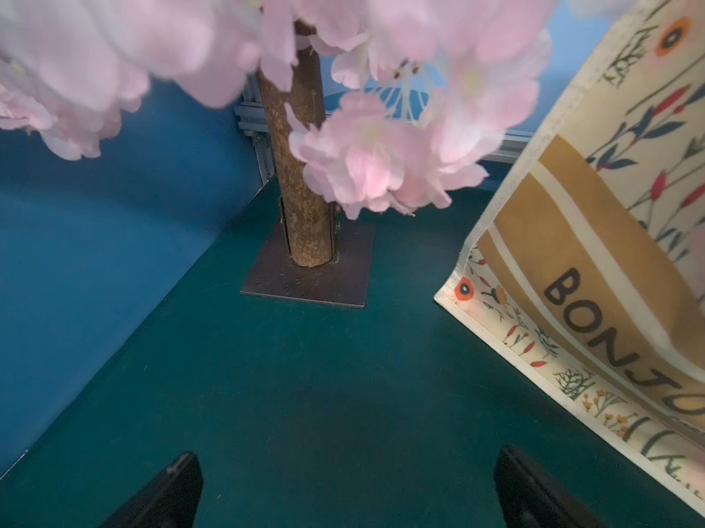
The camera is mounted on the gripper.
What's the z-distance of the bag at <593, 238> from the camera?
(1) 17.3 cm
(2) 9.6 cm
(1)
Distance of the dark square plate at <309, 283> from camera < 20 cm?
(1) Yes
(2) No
(2)
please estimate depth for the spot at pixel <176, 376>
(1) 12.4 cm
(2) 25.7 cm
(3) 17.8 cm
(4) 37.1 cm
(2)
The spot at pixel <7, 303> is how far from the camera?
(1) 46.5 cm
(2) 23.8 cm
(2)
